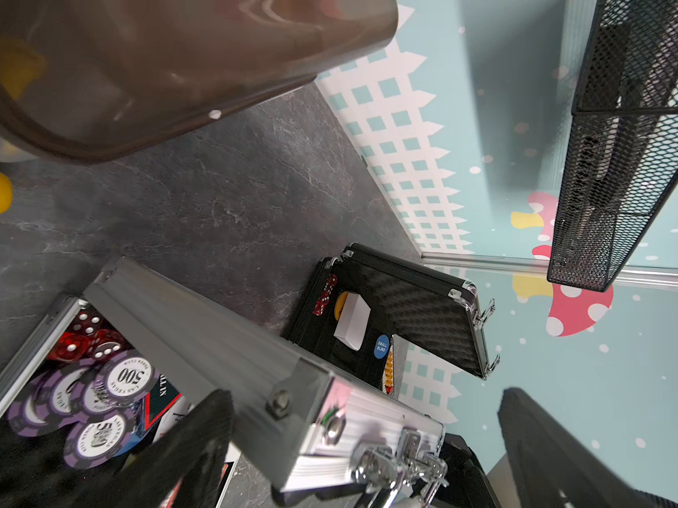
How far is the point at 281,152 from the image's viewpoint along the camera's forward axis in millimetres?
351

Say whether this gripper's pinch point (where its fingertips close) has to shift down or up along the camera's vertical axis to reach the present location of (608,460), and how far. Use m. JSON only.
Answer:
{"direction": "down", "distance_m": 0.365}

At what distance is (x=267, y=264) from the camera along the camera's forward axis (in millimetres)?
338

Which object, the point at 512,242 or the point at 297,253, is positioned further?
the point at 512,242

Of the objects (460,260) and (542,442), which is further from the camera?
(460,260)

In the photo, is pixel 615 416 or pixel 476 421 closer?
pixel 615 416

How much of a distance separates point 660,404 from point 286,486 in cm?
83.8

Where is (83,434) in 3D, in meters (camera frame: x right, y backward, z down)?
(-0.139, -0.174, 0.093)

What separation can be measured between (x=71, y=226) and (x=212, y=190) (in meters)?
0.108

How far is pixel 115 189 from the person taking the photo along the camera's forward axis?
19.9cm

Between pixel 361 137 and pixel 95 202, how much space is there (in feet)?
1.440

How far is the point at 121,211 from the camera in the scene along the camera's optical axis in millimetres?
204

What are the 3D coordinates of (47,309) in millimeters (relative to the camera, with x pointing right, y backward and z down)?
(-157, -172, 28)

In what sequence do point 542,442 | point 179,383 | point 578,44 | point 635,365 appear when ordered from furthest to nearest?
1. point 635,365
2. point 578,44
3. point 179,383
4. point 542,442

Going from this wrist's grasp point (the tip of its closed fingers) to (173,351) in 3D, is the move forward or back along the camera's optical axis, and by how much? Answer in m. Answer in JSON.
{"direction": "forward", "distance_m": 0.046}

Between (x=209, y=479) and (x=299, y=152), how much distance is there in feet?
1.122

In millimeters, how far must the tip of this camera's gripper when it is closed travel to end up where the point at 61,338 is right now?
178

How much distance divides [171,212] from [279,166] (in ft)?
0.465

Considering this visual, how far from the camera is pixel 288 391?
11.0 cm

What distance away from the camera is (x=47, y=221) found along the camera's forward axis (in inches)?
6.92

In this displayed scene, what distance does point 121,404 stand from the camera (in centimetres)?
18.3

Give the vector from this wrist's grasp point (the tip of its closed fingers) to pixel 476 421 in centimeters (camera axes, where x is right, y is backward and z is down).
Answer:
(35.4, -63.1, 36.6)

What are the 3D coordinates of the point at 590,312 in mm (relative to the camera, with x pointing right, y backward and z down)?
(633, -658, 139)

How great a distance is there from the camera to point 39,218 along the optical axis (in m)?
0.174

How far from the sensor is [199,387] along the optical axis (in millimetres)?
130

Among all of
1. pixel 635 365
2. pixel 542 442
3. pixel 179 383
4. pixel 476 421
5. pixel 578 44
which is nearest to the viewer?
pixel 542 442

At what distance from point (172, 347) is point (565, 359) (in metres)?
0.858
